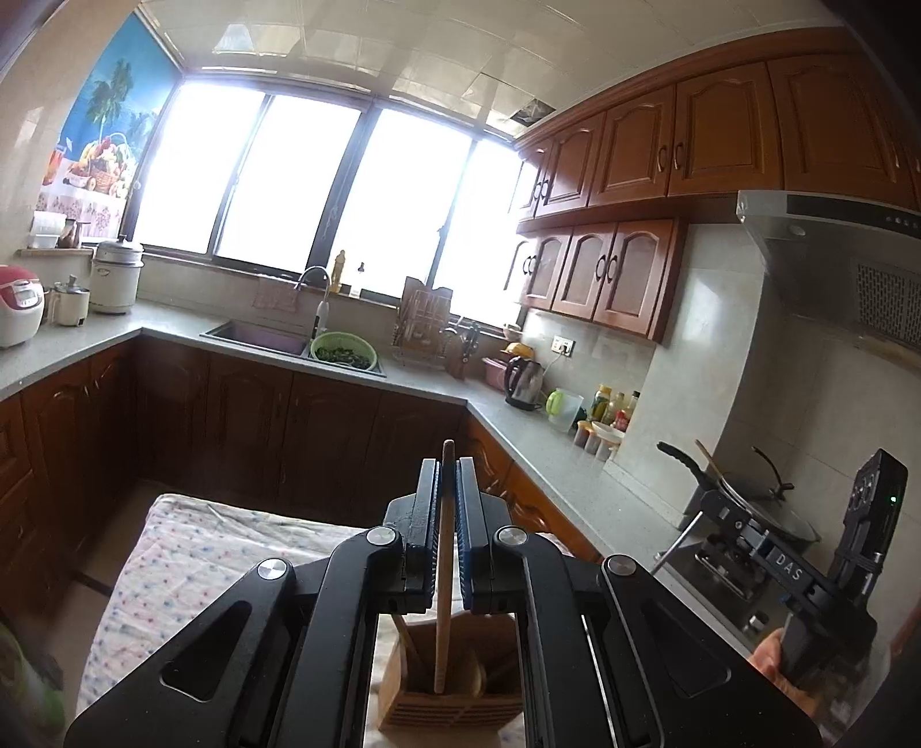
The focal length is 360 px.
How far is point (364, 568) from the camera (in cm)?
6.4
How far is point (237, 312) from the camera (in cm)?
162.8
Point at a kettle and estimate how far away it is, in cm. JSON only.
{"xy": [522, 372], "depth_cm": 161.3}
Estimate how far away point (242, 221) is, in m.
1.678
